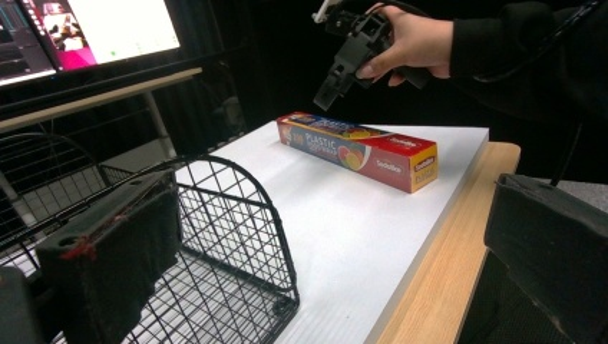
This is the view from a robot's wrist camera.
Query: Estimate the box at [393, 158]'s real width, not how big it looks in the image.
Result: 2.8 in
